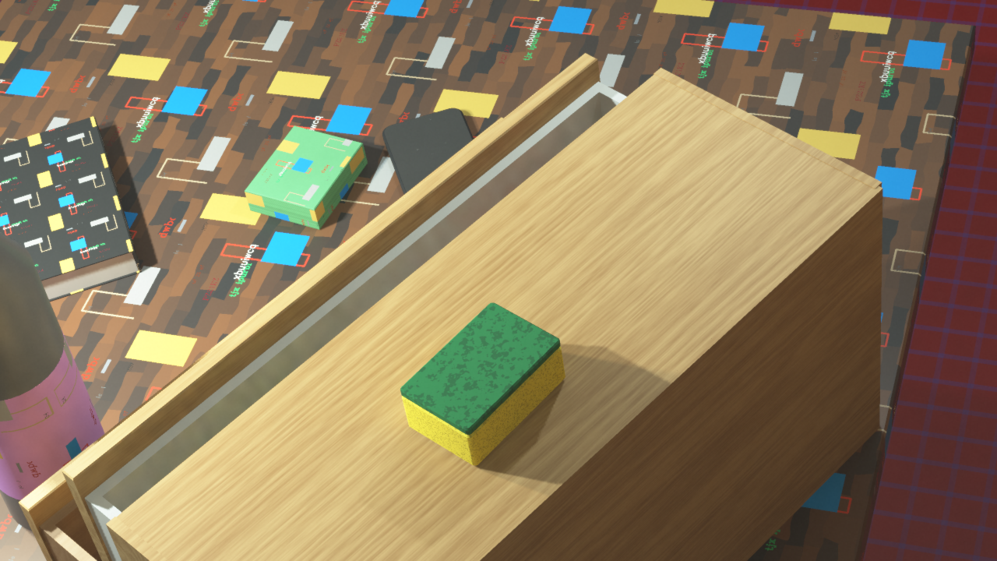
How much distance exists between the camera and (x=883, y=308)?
5.281 feet

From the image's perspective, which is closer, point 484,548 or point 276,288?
point 484,548

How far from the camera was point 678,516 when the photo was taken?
135.4cm

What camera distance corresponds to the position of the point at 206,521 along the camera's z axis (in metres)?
1.235

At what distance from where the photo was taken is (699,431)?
4.328ft

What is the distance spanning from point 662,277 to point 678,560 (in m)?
0.198

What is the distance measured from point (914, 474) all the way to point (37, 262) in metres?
1.251

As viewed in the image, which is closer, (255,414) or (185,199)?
(255,414)

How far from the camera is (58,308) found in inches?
67.80

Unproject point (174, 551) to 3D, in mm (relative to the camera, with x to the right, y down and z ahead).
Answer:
(-190, 159, 1223)

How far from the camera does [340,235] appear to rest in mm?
1739

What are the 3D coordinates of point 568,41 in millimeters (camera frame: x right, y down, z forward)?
(63, -215, 1872)

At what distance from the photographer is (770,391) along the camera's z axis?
1369 millimetres

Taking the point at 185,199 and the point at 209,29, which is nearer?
the point at 185,199

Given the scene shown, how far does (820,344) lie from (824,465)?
0.134 meters

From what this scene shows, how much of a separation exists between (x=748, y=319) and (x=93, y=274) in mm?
652

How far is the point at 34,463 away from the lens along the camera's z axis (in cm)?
150.0
